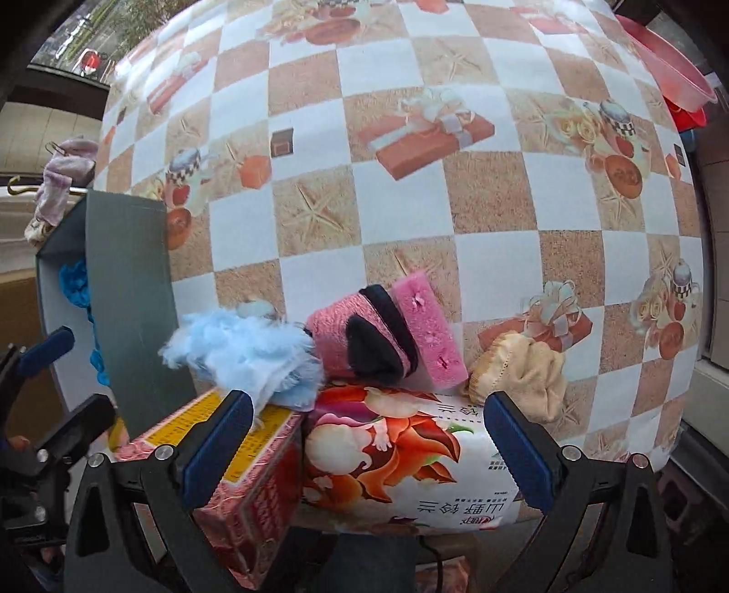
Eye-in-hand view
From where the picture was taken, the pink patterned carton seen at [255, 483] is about 10.5 centimetres away.
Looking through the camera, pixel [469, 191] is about 17.9 centimetres away.
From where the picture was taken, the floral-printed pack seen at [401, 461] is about 15.0 centimetres away.
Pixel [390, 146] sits 18.1 centimetres from the camera.
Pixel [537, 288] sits 18.2 centimetres from the camera.
